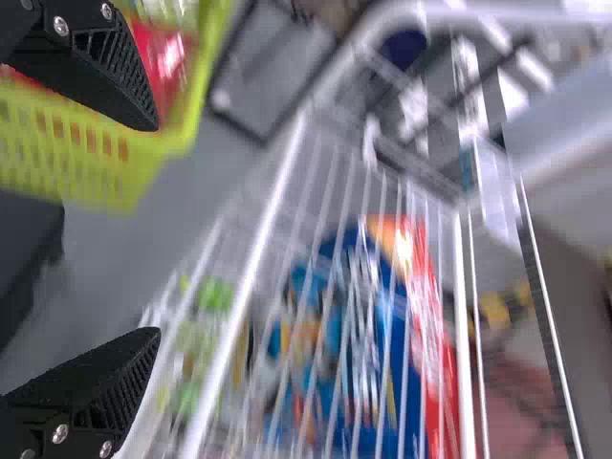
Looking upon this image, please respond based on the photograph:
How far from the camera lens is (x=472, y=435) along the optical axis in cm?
35.0

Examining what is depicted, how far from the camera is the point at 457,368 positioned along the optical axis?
398 mm

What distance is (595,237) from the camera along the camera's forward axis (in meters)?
1.361

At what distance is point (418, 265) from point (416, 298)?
0.138 ft

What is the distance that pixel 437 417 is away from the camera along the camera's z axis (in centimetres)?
35.9

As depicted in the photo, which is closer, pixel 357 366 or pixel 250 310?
pixel 357 366

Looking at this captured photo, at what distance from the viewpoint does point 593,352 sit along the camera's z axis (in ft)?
3.015

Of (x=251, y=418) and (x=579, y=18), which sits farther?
(x=251, y=418)

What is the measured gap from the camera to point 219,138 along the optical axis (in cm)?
158.9

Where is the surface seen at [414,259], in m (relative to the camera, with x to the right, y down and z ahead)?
(0.123, 0.038, 0.445)

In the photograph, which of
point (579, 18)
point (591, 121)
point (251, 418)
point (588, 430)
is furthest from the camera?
point (591, 121)

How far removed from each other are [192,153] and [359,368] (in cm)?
128.4

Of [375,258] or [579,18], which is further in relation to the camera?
[375,258]

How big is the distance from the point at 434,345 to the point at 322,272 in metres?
0.157

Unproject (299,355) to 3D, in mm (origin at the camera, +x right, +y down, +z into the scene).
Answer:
(-12, 146, 428)

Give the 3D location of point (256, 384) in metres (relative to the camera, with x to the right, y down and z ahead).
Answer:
(-0.063, 0.187, 0.445)

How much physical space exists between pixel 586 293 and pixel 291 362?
40.32 inches

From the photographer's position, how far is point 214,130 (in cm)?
159.3

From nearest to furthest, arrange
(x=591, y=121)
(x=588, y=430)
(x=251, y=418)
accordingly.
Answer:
(x=251, y=418) < (x=588, y=430) < (x=591, y=121)

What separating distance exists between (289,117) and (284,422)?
52.69 inches

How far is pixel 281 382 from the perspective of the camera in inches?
16.05

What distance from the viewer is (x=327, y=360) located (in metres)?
0.406

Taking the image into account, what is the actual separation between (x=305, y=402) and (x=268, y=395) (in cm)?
5.5
